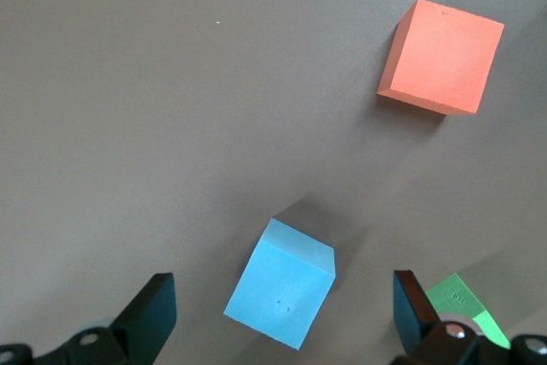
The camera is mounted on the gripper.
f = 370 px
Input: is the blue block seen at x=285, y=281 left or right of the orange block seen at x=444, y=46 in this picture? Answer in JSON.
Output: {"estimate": "left"}
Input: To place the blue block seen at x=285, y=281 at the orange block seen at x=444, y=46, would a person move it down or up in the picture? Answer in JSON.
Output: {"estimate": "up"}
